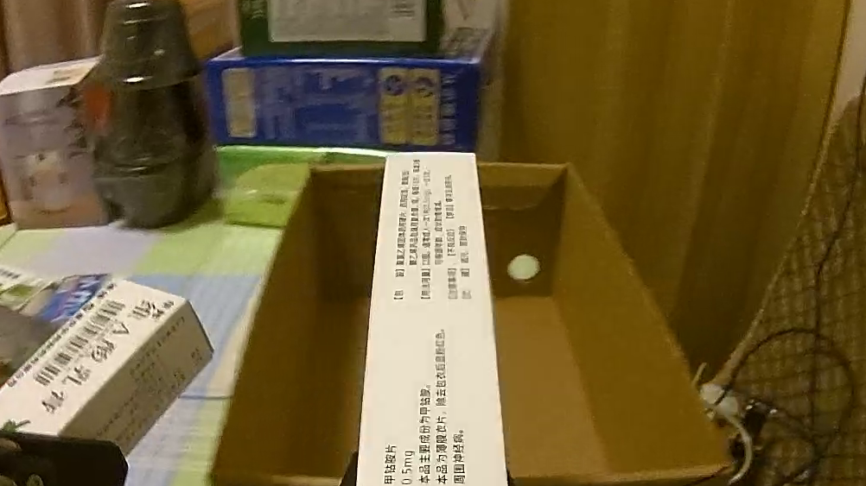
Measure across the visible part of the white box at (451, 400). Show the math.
True size ≈ 2.1 cm
Endpoints: (363, 400), (499, 400)
Size in the image = 499 - 363 = 136 px
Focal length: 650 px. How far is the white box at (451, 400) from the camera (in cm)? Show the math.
Distance from the camera = focal length · true size / size in the image = 650 · 2.1 / 136 = 10.0 cm
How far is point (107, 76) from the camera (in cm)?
56.1
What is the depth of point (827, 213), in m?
0.705
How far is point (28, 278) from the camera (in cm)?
52.9
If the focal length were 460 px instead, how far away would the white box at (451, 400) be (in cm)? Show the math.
Distance from the camera = focal length · true size / size in the image = 460 · 2.1 / 136 = 7.1 cm
